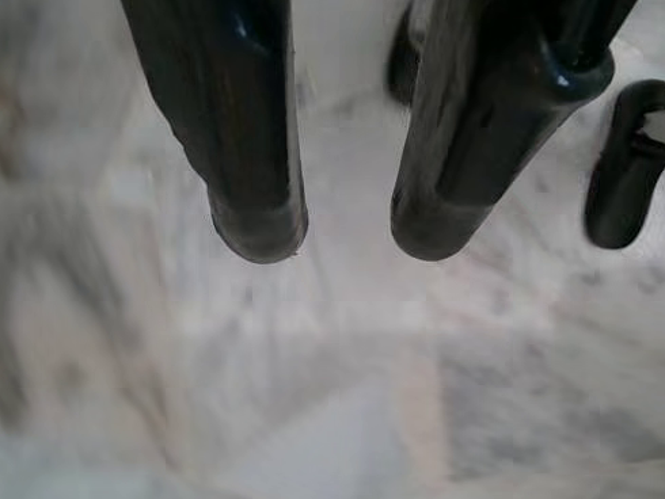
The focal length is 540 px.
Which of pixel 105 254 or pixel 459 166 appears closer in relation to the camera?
pixel 459 166

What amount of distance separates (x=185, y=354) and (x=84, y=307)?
0.137 metres

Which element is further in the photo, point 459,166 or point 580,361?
point 580,361

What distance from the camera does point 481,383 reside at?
2.133ft

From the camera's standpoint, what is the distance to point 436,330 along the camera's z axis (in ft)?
2.127

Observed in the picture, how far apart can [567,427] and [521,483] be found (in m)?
0.093

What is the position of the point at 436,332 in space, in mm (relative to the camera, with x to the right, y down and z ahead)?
(127, 102, 648)

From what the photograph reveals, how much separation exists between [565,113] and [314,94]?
59.7 cm

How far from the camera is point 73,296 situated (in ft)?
2.182

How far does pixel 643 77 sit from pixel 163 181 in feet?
1.877

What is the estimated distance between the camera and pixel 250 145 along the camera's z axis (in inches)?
2.57

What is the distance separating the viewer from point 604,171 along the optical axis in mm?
613

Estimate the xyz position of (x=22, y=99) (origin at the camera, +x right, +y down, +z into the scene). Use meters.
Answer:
(-0.368, -0.178, 0.653)

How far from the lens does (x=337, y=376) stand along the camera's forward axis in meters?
0.657

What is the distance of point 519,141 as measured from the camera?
64mm

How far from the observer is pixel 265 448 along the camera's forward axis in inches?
26.29

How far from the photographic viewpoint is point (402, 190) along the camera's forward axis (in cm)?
9.3

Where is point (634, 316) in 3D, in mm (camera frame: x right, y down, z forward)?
(365, 81, 637)

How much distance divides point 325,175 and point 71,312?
0.356m

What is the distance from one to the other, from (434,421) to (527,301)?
0.608 feet

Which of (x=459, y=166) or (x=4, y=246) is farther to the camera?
(x=4, y=246)
